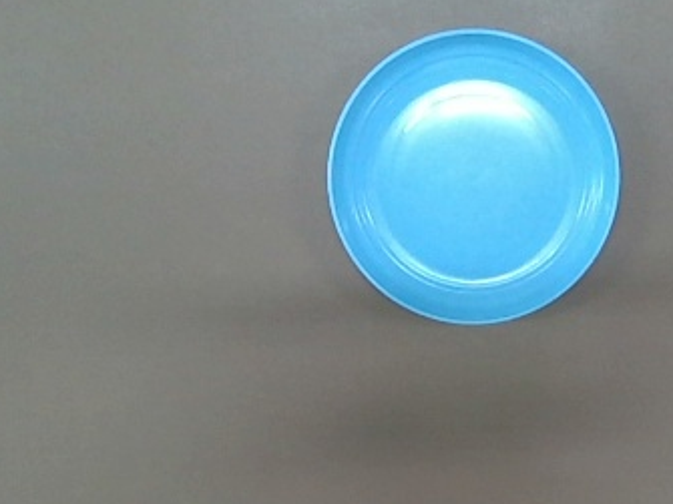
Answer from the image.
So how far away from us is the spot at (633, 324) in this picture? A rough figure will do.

54 centimeters

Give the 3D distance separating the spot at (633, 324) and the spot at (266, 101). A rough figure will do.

30 centimeters

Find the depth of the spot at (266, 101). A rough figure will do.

56 centimeters

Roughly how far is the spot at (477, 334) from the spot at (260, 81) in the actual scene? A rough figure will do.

23 centimeters

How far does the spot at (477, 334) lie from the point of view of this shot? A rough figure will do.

56 centimeters

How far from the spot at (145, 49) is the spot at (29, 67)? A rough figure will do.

8 centimeters

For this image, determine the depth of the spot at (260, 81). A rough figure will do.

56 centimeters

